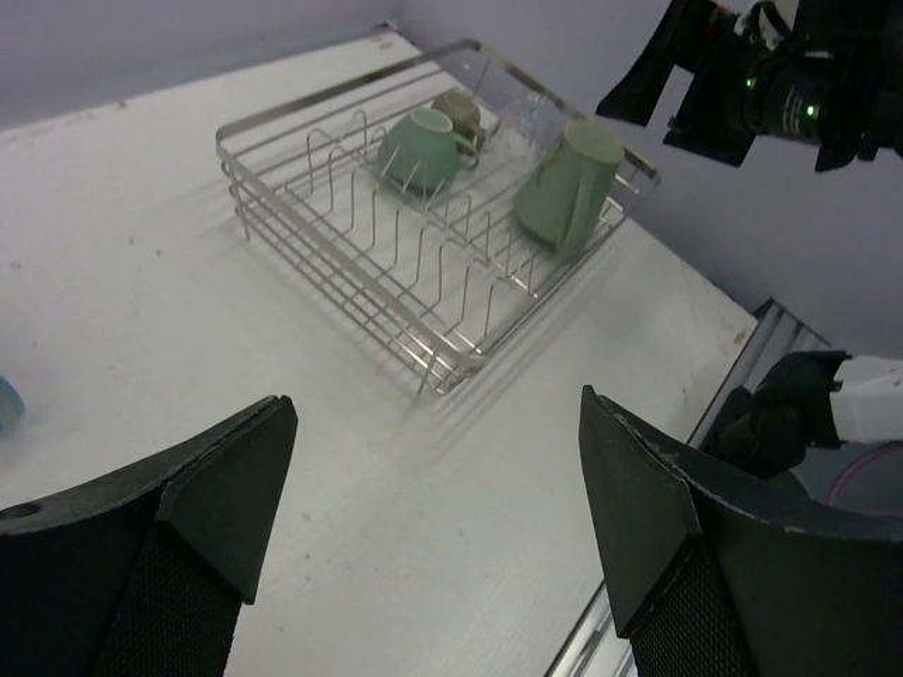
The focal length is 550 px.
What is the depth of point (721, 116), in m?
0.444
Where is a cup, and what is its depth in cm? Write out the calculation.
Pixel: (559, 203)
Edges: (538, 237), (610, 133)
Apparent size = sqrt((610 - 538)**2 + (237 - 133)**2) = 126 px
Real size ~ 13.8 cm
Depth = focal length * real size / apparent size = 550 * 13.8 / 126 = 60.2 cm
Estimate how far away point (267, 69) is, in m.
0.712
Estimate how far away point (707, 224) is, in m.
0.780
